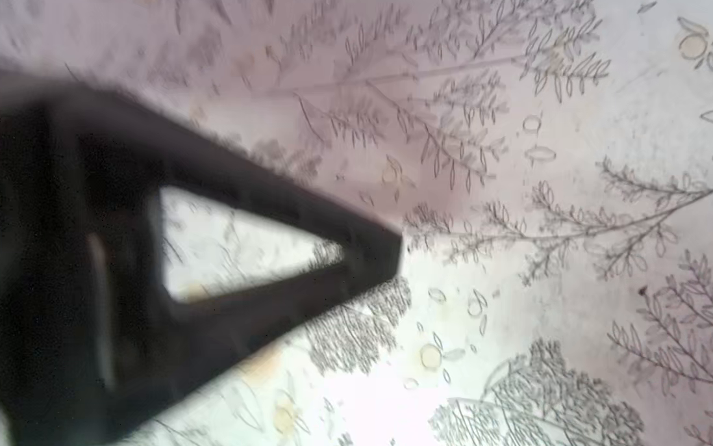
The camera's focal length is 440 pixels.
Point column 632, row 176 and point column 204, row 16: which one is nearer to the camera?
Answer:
point column 632, row 176
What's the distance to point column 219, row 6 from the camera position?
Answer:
26.8 cm
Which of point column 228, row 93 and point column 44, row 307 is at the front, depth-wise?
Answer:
point column 44, row 307
